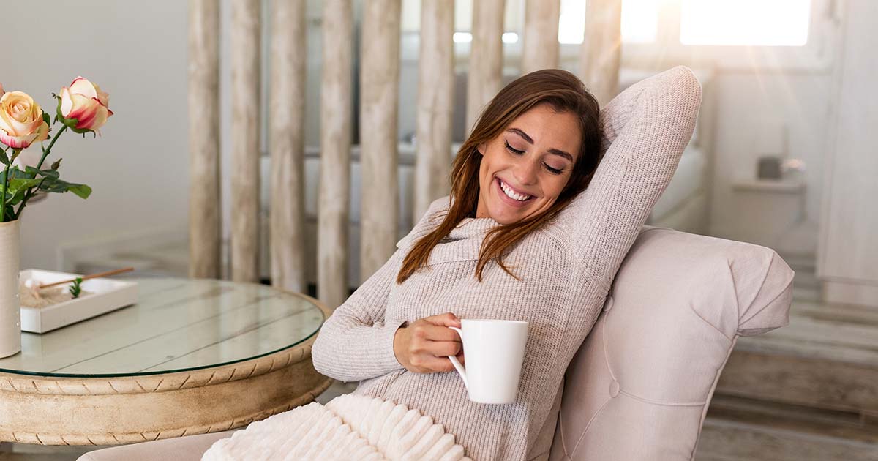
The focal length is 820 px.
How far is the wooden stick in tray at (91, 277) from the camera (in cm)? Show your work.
Edge pixels: (37, 287), (134, 269)
True size: about 21.1 cm
Size in the image = sqrt((134 - 37)^2 + (287 - 269)^2) = 99 px
Distance from the camera = focal length * true size / size in the image = 820 * 21.1 / 99 = 174.8 cm
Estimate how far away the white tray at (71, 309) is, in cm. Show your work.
Edge pixels: (21, 285), (137, 285)
True size: about 23.3 cm
Size in the image = 137 - 21 = 116 px
Distance from the camera = focal length * true size / size in the image = 820 * 23.3 / 116 = 164.7 cm
